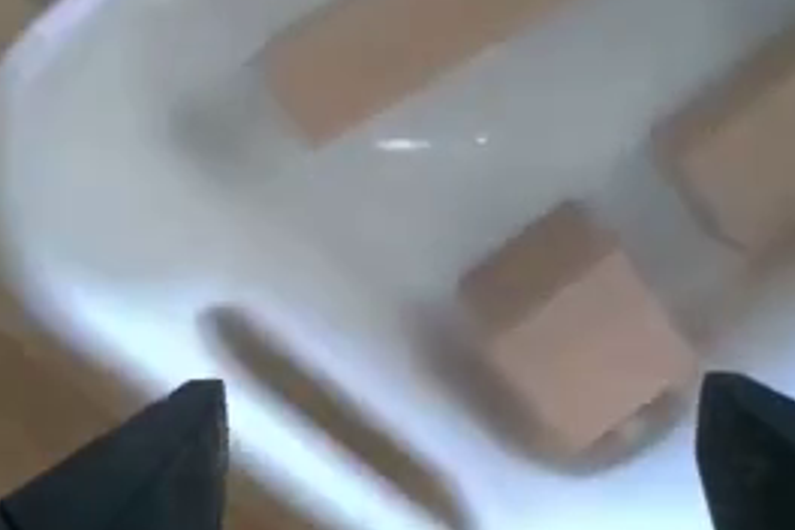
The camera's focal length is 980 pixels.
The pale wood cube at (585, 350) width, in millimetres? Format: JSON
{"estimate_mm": 38}
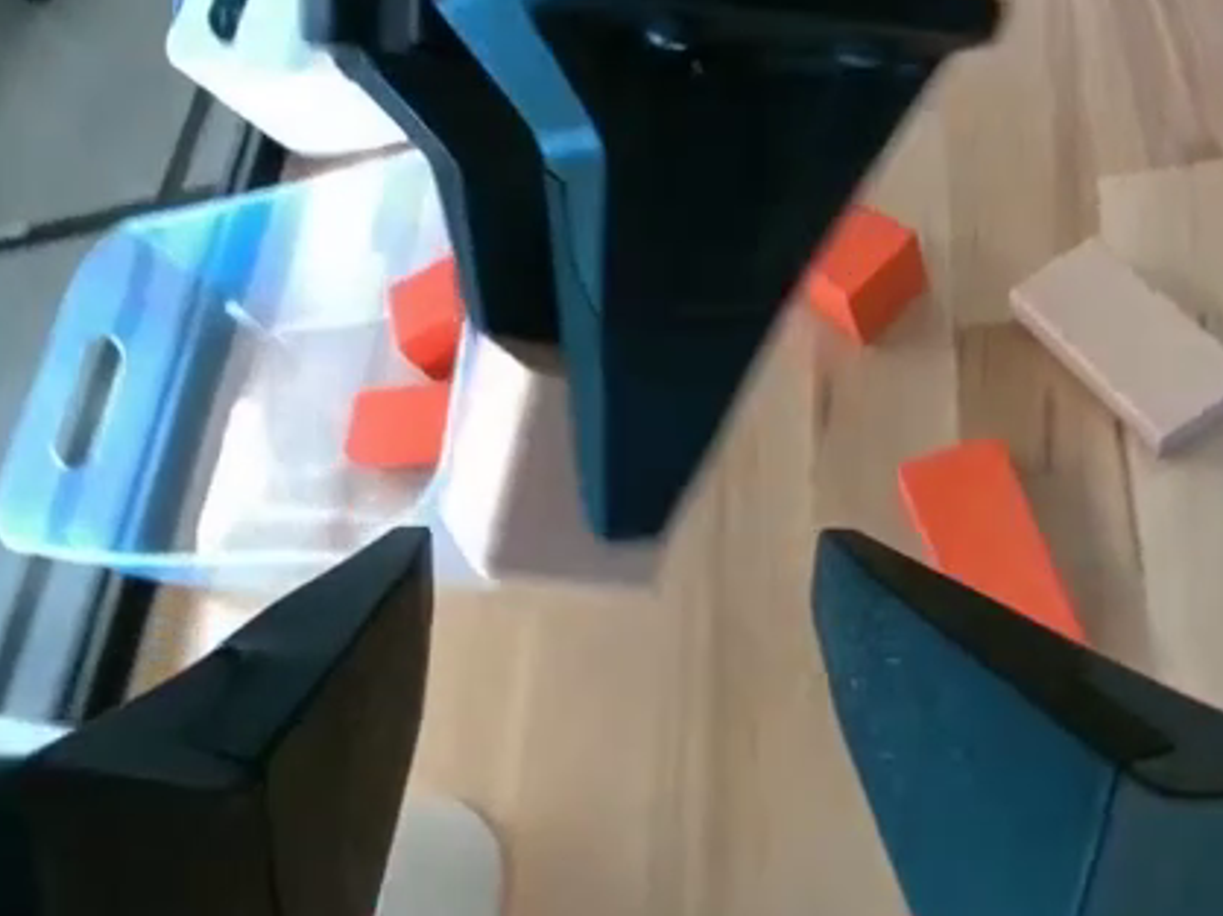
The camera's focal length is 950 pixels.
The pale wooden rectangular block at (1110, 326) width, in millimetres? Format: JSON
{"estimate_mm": 32}
